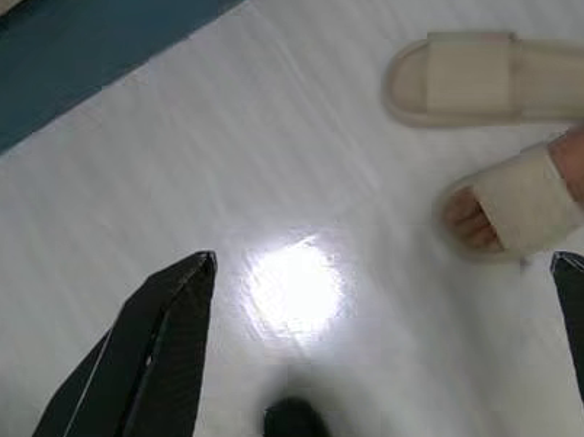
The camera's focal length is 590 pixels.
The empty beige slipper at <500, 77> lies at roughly 0.603 m from the camera.
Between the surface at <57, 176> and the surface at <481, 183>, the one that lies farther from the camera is the surface at <57, 176>.
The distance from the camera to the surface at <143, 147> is 0.665 m.
